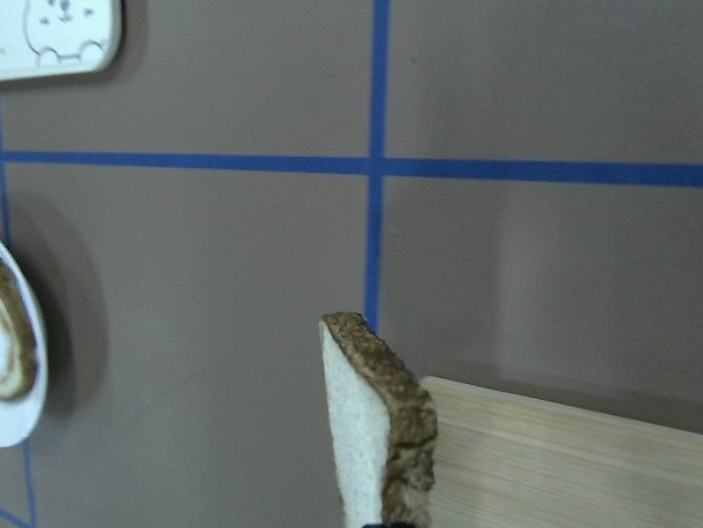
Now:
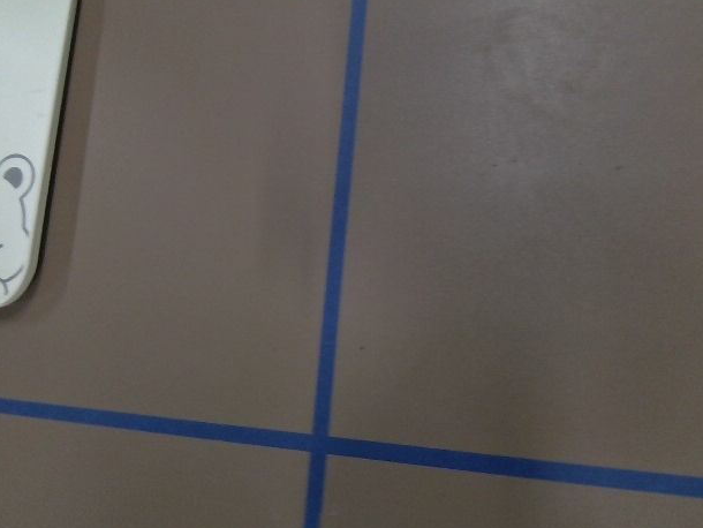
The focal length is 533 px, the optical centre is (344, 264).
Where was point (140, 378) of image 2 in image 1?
[216, 121]
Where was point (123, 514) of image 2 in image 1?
[217, 241]
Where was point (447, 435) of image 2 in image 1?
[503, 144]
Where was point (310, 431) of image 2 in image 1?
[367, 155]
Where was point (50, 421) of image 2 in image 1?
[153, 167]
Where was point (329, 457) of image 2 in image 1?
[383, 176]
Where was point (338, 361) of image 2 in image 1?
[390, 79]
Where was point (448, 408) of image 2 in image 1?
[505, 115]
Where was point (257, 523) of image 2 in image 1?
[323, 243]
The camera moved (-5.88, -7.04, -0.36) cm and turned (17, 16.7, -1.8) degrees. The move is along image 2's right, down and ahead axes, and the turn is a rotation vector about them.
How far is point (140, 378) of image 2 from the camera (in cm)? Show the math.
Same point in image 1: (216, 121)
Lens distortion: small
Without the rotation = (216, 121) rotated by (-17, -16.7, 1.8) degrees = (44, 270)
Disparity in y = 270 − 378 = -108 px
Pixels from centre = 270 − 264 = 6 px
Depth = (focal length × move down − pixels from centre × move ahead) ÷ disparity = (533 × (-7.04) − 6 × (-0.36)) ÷ (-108) = (-3752.32 − (-2.16)) ÷ (-108) = -3750.16 ÷ (-108) = 34.7 cm
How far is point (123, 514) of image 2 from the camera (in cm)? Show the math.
Same point in image 1: (217, 241)
Lens distortion: small
Without the rotation = (217, 241) rotated by (-17, -16.7, 1.8) degrees = (24, 403)
Disparity in y = 403 − 514 = -111 px
Pixels from centre = 403 − 264 = 139 px
Depth = (focal length × move down − pixels from centre × move ahead) ÷ disparity = (533 × (-7.04) − 139 × (-0.36)) ÷ (-111) = (-3752.32 − (-50.04)) ÷ (-111) = -3702.28 ÷ (-111) = 33.4 cm
